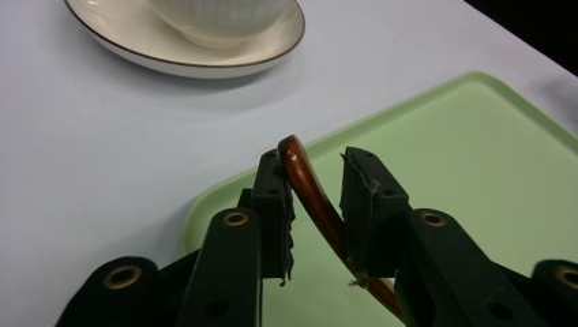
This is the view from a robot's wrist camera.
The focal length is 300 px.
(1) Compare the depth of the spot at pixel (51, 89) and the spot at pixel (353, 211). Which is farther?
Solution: the spot at pixel (51, 89)
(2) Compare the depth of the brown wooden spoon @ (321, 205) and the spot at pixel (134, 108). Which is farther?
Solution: the spot at pixel (134, 108)
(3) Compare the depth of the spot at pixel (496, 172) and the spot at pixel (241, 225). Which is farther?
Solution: the spot at pixel (496, 172)
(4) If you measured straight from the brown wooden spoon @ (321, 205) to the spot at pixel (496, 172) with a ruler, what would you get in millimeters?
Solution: about 234 mm
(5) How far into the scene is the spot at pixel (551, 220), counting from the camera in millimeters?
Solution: about 238 mm
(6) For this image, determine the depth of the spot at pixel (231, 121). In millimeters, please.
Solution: about 211 mm
